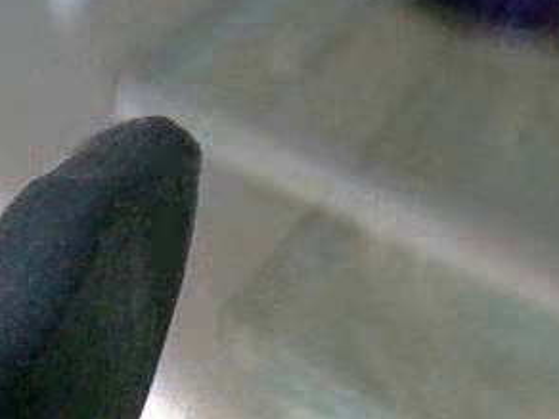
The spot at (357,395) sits 0.454 meters from the camera.
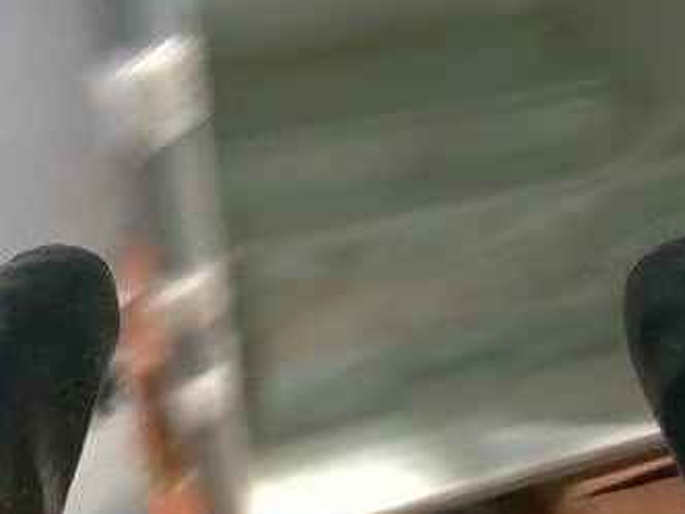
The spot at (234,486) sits 0.566 meters from the camera.
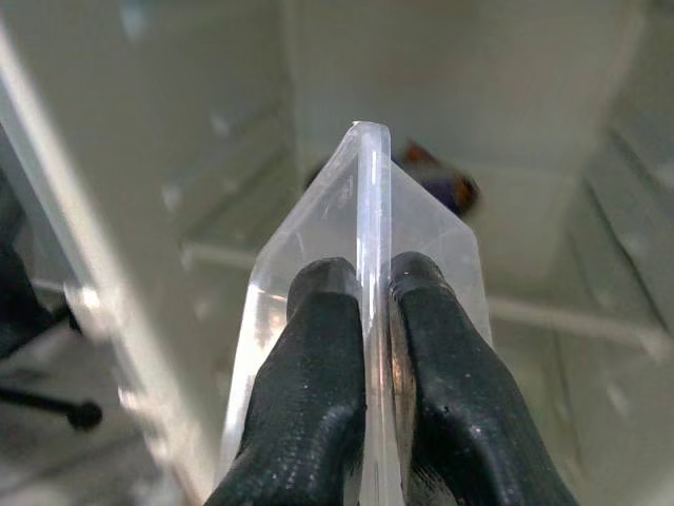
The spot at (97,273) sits 0.289 meters from the camera.
